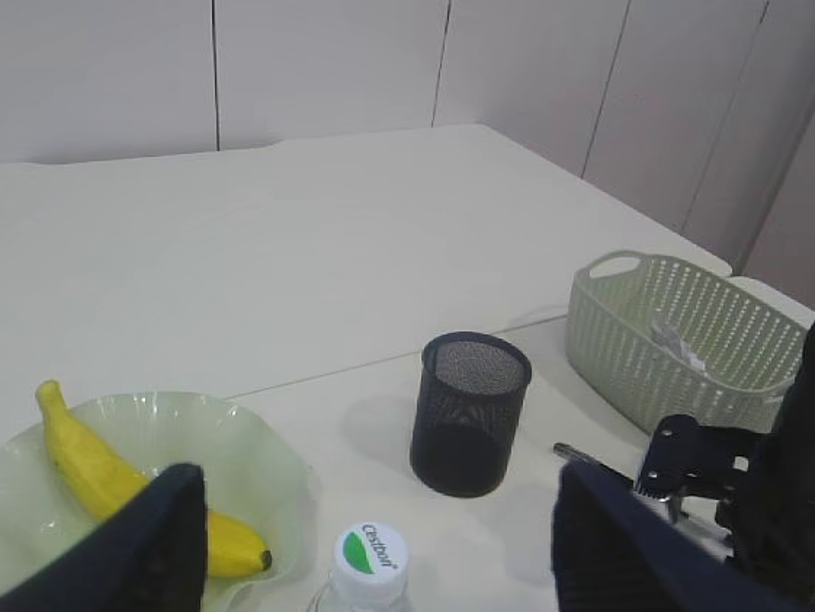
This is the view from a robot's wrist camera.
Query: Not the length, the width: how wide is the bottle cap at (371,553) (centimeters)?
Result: 2.9 cm
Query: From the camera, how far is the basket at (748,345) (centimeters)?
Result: 68.1 cm
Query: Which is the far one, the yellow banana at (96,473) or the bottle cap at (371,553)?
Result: The yellow banana
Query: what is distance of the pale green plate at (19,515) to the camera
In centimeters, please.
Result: 47.8 cm
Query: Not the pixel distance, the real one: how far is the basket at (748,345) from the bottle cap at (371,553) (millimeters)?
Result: 534 mm
